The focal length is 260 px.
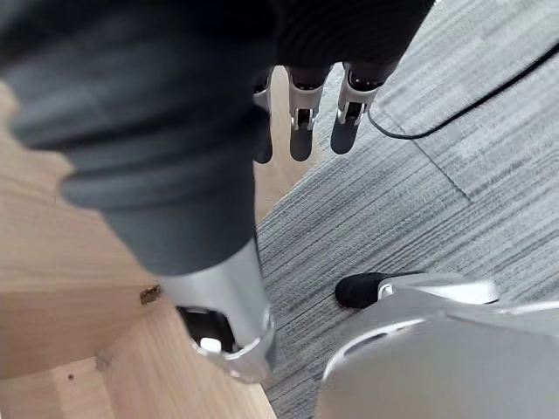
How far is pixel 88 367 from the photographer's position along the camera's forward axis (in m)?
0.654

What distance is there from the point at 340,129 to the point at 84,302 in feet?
1.603

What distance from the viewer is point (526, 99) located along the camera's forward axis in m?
0.525

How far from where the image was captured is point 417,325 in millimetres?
112

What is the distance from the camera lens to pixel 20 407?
1.672 feet

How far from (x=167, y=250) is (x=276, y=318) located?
0.609 m

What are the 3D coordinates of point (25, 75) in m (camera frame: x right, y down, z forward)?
(-0.039, -0.023, 0.042)

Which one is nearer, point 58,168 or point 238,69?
point 238,69

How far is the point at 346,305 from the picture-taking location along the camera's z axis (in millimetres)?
572

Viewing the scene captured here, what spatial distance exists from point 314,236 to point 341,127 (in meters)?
0.483

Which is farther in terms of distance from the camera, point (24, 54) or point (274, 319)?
point (274, 319)

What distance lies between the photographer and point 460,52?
0.584 meters

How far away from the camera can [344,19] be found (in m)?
0.062

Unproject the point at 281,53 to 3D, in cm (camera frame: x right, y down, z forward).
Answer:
(0.3, -4.4, 7.1)

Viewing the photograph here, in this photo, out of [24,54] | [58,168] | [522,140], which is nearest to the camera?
[24,54]

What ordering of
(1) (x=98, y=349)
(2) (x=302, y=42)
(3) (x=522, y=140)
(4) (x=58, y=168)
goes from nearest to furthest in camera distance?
(2) (x=302, y=42) < (4) (x=58, y=168) < (3) (x=522, y=140) < (1) (x=98, y=349)

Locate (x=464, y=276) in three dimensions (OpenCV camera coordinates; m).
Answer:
(0.372, 0.109, 0.510)

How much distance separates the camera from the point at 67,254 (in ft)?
1.125

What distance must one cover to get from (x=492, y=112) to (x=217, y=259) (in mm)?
711

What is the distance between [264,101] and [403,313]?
0.149 metres

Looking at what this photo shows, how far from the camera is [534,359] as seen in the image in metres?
0.074

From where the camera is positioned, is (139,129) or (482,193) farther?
(482,193)

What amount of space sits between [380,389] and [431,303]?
0.314ft
